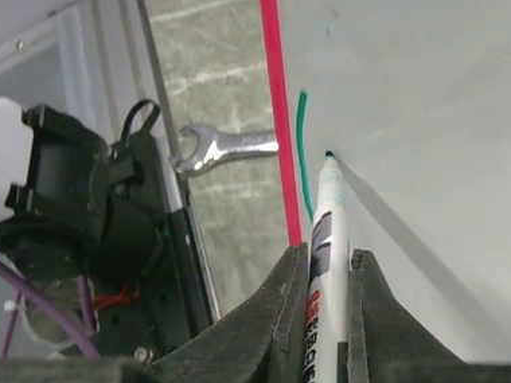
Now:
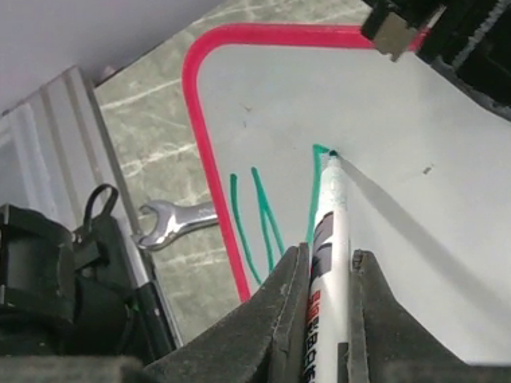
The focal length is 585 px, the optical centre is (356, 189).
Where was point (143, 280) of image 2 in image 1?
[176, 205]
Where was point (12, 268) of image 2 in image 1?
[43, 173]
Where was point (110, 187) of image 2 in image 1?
[152, 103]
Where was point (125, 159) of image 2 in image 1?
[171, 76]
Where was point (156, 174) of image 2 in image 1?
[201, 95]
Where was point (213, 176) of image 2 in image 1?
[278, 92]
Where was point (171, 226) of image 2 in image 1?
[211, 152]
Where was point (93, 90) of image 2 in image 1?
[144, 0]
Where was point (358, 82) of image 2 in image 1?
out of view
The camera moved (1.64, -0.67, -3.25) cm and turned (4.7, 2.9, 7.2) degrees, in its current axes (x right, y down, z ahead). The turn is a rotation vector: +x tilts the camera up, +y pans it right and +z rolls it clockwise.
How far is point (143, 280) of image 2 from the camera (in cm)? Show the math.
In image 1: (176, 205)
Lens distortion: small
Corrected for the turn = (176, 205) rotated by (-4.7, -2.9, -7.2) degrees = (148, 279)
Shift in x = 148 − 143 = 5 px, too small to triangulate
Depth ≈ 47.3 cm
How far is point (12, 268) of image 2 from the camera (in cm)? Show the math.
In image 1: (43, 173)
Lens distortion: small
Corrected for the turn = (43, 173) rotated by (-4.7, -2.9, -7.2) degrees = (6, 264)
Shift in x = 6 − 12 = -6 px, too small to triangulate
Depth ≈ 33.6 cm
